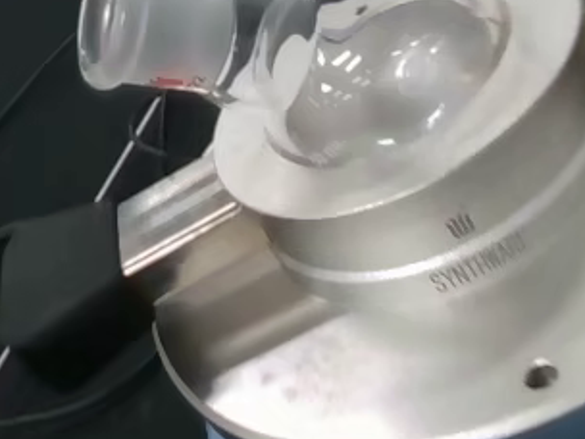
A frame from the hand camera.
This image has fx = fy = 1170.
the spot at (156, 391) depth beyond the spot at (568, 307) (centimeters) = 18.2
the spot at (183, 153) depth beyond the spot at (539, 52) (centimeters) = 27.9
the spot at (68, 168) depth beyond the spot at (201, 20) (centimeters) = 30.6
